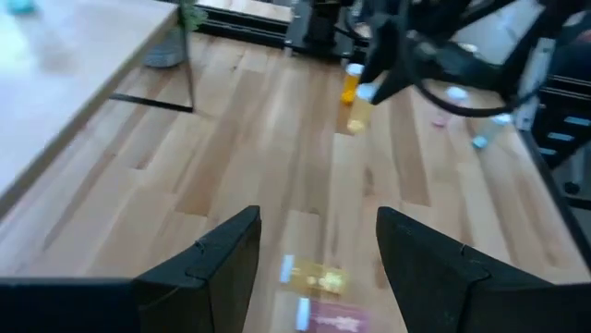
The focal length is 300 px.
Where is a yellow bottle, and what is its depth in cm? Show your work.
Pixel: (349, 83)
Opposite edges: (344, 103), (355, 64)
Apparent size = √((355 - 344)² + (103 - 64)²) = 41 px
Real size ≈ 6.3 cm
Distance = focal length × real size / apparent size = 300 × 6.3 / 41 = 46.1 cm
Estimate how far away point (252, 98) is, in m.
0.468
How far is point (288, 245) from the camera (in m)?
0.322
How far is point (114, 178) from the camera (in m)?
0.345
